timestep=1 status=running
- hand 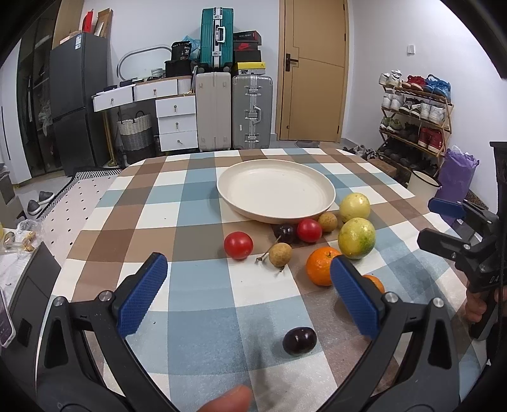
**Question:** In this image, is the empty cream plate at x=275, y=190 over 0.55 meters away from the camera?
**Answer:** no

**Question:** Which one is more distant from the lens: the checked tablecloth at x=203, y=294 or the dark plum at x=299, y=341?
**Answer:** the checked tablecloth

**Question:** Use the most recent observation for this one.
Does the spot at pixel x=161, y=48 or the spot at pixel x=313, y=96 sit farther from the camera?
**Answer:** the spot at pixel x=313, y=96

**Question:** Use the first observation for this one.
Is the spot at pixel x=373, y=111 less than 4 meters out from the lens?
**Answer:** yes

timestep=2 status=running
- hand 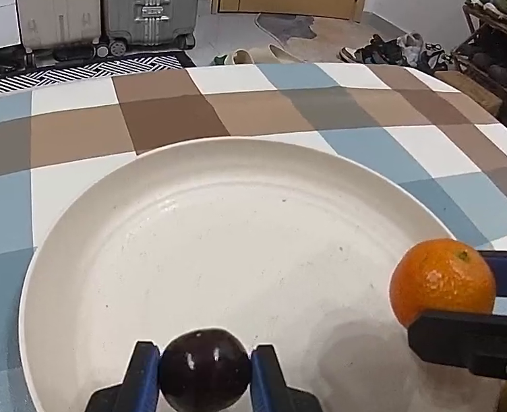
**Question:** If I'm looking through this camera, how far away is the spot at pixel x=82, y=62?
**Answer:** 1.47 meters

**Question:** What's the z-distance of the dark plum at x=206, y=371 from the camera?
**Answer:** 0.11 meters

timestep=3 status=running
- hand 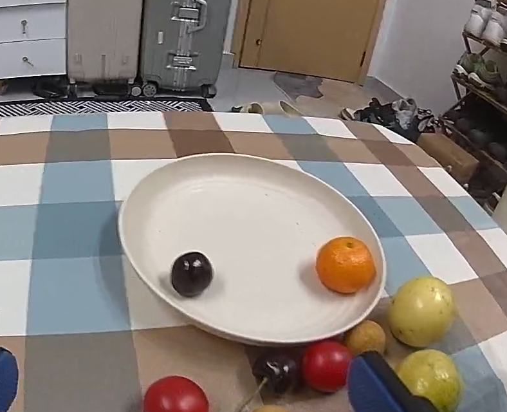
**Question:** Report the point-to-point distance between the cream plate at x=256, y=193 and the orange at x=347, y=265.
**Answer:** 0.13 meters

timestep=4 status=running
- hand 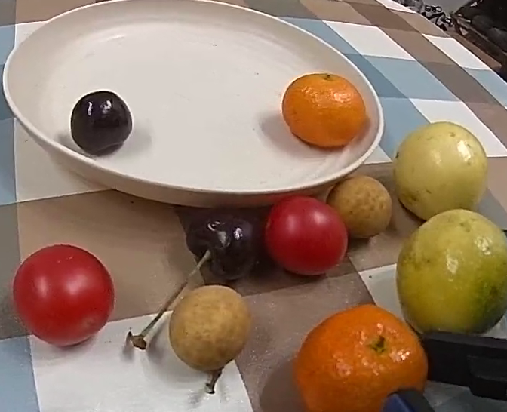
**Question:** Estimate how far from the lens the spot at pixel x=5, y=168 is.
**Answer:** 0.19 meters

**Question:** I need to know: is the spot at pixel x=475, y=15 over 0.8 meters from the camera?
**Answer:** yes

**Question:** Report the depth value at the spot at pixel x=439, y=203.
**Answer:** 0.20 meters

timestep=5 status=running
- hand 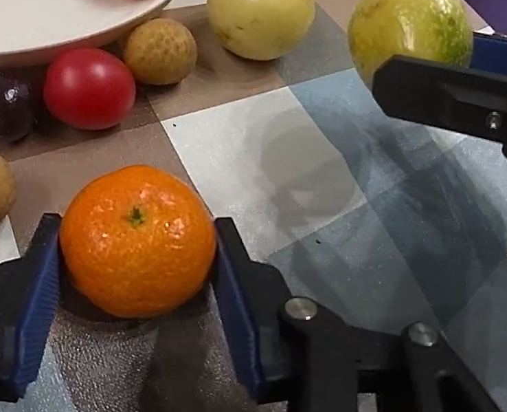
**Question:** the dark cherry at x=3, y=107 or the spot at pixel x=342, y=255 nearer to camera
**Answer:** the dark cherry at x=3, y=107

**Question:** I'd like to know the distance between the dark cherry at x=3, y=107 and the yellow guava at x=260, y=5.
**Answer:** 0.11 meters

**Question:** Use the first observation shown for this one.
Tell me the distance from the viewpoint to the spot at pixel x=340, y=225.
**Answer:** 0.27 meters

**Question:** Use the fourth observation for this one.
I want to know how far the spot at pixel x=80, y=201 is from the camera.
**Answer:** 0.19 meters

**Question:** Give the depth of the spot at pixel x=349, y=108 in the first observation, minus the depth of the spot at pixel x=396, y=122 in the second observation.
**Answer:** 2.20 meters

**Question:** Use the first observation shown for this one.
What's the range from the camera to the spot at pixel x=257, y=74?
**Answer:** 1.66 meters

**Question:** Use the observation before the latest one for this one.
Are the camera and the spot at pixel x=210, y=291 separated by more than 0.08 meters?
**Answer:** yes

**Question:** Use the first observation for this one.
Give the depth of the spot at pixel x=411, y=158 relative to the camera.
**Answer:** 1.23 meters

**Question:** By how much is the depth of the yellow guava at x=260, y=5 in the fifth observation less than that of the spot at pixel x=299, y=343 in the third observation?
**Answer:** 0.06 meters

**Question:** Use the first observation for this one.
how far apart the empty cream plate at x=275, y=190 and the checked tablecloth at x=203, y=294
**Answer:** 0.23 meters

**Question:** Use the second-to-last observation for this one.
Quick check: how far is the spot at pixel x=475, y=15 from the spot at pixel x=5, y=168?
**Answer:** 1.91 meters

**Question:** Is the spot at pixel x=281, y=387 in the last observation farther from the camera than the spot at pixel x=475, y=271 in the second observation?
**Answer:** no

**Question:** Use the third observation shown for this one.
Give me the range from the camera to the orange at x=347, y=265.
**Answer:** 0.27 meters

